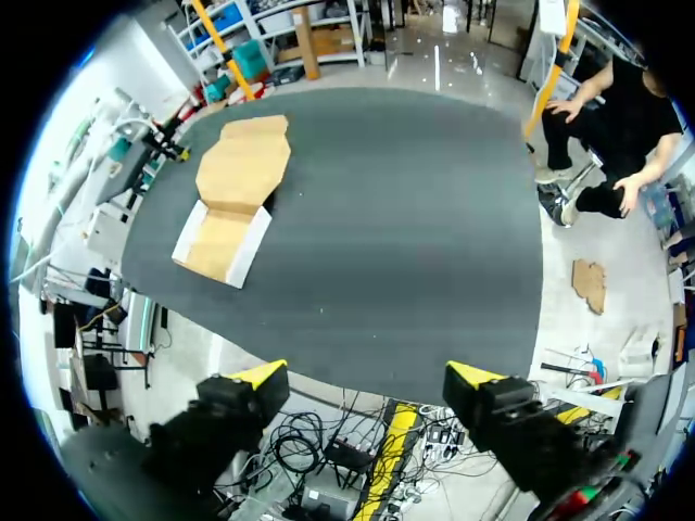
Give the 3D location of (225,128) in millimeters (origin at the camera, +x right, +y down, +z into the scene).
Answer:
(-302, -328, 350)

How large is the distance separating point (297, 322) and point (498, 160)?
1.648 feet

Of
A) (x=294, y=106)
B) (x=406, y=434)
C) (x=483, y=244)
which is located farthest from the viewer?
(x=406, y=434)

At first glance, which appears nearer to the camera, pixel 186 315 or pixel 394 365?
pixel 394 365

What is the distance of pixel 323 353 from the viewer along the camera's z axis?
322 millimetres

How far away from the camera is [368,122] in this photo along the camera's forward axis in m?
0.429

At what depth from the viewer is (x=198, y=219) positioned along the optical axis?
394 mm

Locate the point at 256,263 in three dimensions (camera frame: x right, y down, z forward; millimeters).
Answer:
(-187, -26, 371)

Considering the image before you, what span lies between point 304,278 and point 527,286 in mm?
367

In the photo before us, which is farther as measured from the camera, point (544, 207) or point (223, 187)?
point (544, 207)

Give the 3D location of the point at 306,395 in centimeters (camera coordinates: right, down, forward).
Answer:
(-26.7, 56.0, 96.1)

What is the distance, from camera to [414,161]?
38.5cm

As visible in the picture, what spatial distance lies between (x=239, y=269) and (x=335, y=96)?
0.524 meters

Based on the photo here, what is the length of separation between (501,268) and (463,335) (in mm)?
126

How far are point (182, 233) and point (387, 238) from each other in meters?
0.421

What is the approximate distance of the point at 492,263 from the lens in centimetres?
32.2

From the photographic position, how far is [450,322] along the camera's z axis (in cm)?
31.0

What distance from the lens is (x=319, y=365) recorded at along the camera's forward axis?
318 mm

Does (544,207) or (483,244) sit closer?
(483,244)

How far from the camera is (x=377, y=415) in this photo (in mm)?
905

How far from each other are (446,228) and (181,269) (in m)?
0.553

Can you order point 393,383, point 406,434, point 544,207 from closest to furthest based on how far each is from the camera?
point 393,383, point 406,434, point 544,207

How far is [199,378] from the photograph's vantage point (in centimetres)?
109.2
